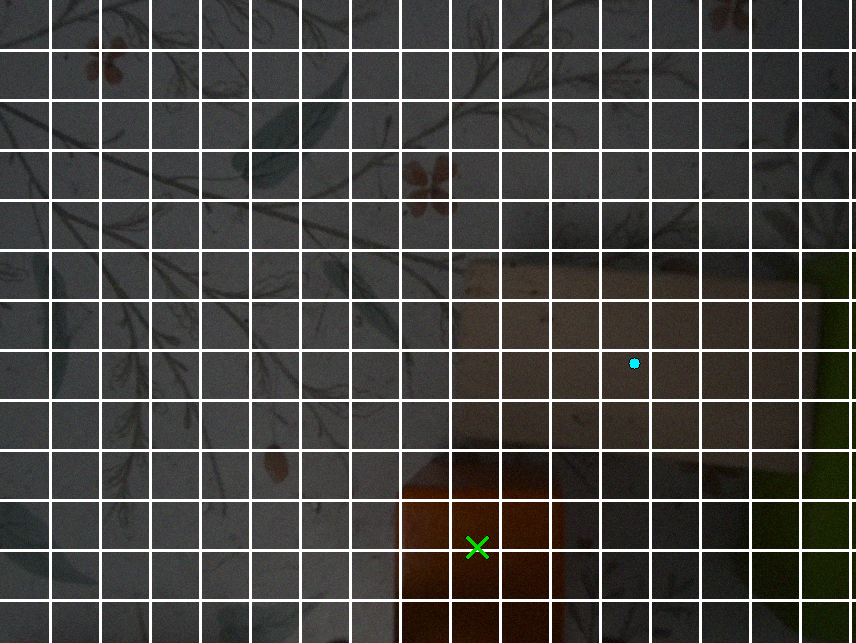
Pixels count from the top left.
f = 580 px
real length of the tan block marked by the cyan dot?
roughly 5.9 centimeters
